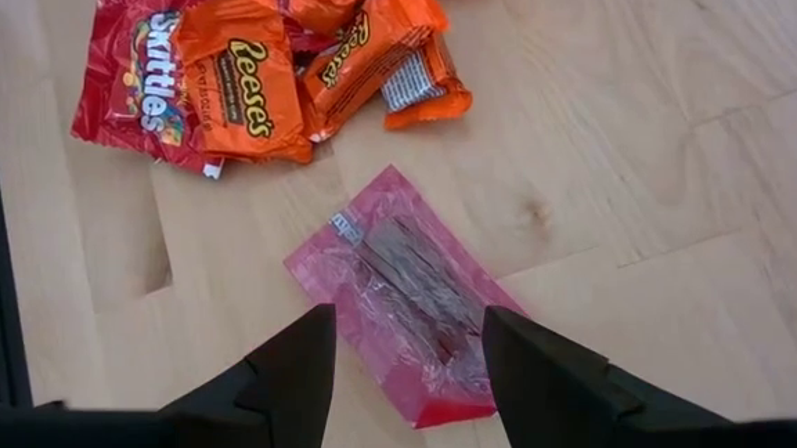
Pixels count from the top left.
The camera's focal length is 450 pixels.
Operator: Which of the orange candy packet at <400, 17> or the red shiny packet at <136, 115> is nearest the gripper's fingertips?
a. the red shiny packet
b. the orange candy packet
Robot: b
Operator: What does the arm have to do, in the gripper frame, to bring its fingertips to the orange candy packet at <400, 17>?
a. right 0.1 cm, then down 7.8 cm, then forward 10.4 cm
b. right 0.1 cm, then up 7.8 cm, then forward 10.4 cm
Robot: b
